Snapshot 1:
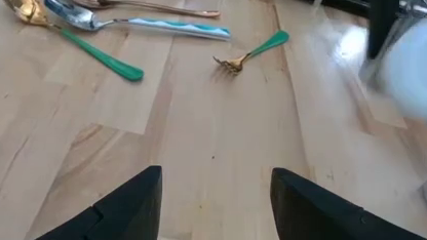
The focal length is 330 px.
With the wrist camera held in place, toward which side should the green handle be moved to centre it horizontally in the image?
right
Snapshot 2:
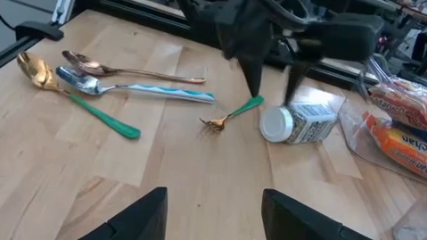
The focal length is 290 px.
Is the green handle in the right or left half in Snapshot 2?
left
